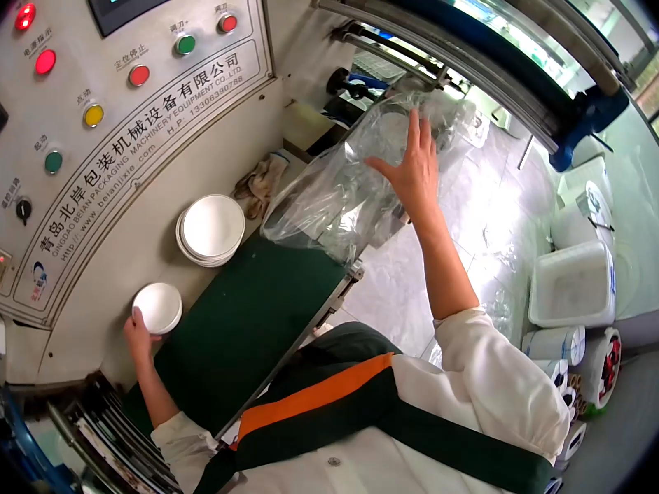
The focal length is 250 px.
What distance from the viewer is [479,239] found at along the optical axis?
154.5 cm

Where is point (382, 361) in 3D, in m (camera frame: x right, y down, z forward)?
(0.060, 0.131, 0.264)

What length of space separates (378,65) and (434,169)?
1.886 meters

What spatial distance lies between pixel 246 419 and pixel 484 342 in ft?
0.999

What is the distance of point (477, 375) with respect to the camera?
0.186m

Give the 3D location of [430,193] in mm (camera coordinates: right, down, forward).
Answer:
(145, -76, 337)

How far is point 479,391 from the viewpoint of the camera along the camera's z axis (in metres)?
0.165

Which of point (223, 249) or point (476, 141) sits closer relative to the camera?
point (223, 249)

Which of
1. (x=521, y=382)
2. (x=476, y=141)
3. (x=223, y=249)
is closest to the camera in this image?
(x=521, y=382)

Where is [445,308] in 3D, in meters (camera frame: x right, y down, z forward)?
(0.178, 0.096, 0.354)

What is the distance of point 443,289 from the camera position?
34.5cm

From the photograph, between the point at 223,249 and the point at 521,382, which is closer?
the point at 521,382

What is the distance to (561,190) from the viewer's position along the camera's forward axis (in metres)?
1.716

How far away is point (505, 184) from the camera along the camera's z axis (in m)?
1.738

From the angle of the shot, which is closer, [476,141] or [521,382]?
[521,382]

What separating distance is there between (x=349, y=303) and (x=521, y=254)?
4.539 ft

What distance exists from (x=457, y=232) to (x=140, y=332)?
169.6 centimetres

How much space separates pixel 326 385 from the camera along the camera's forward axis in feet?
0.863

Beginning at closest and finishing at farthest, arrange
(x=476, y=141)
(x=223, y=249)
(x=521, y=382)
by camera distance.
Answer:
(x=521, y=382) < (x=223, y=249) < (x=476, y=141)

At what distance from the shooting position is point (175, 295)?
439mm

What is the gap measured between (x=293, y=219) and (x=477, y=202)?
5.390ft

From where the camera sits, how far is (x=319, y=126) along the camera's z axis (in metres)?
0.607

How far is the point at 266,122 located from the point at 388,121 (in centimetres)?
29.0
